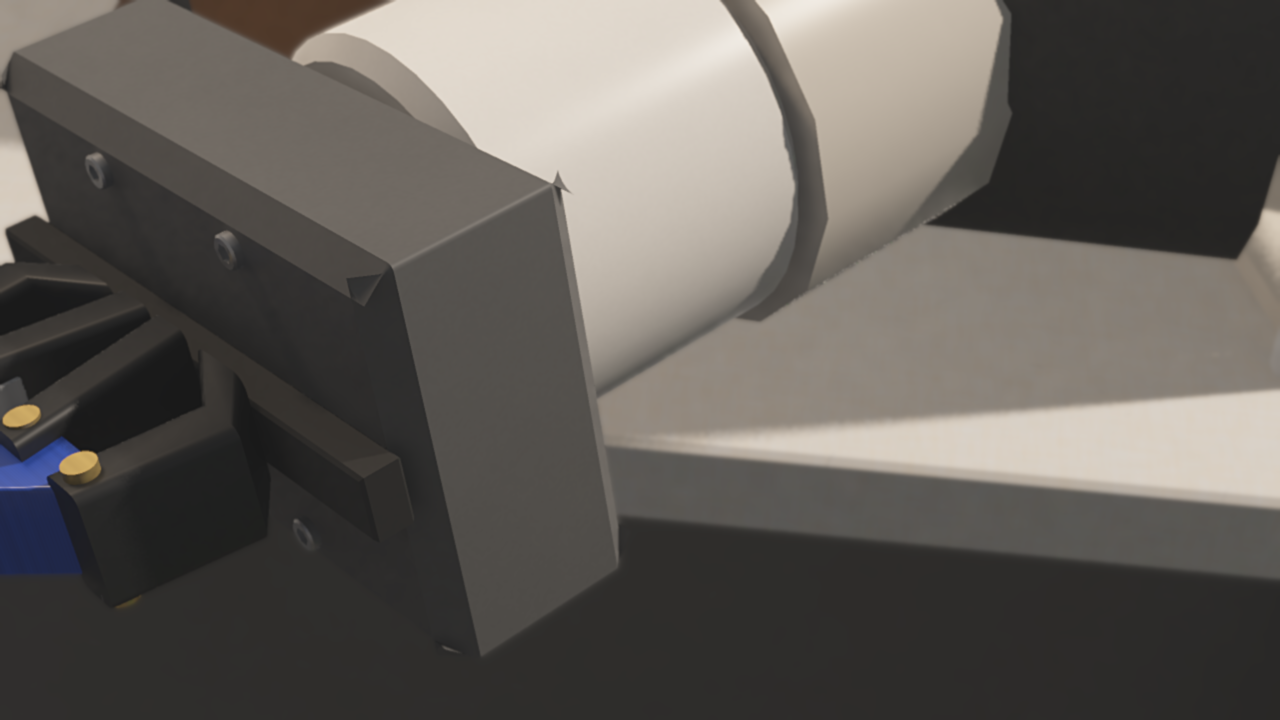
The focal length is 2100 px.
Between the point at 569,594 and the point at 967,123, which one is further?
the point at 967,123

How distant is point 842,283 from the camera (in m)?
0.628

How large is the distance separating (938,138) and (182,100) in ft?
0.363

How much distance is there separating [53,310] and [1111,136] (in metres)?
0.159

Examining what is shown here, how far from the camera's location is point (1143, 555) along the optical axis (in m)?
0.573

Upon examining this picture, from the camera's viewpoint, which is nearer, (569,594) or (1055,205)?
(569,594)

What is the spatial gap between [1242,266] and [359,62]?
0.411 metres

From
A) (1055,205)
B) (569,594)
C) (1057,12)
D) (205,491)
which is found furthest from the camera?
(1055,205)

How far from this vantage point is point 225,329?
0.275 meters

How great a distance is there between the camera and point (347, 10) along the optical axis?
2.460 feet

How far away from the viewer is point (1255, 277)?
622 mm

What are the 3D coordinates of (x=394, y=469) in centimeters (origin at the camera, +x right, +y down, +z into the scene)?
(-2.9, 1.3, 24.9)

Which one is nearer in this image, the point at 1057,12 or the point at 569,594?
the point at 569,594

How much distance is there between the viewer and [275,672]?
1558mm

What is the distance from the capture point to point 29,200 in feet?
2.156

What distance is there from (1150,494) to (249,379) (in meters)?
0.347

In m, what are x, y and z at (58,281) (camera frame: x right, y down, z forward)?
(-0.079, -0.011, 0.287)

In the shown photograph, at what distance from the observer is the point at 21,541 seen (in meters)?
0.255

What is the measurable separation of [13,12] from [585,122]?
0.523m

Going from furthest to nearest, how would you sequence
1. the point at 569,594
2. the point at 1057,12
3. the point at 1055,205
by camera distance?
the point at 1055,205 > the point at 1057,12 > the point at 569,594

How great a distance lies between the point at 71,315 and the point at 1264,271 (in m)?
0.431

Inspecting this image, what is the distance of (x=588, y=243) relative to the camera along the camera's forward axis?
0.916ft

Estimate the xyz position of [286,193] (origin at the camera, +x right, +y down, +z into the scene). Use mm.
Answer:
(-43, -20, 254)
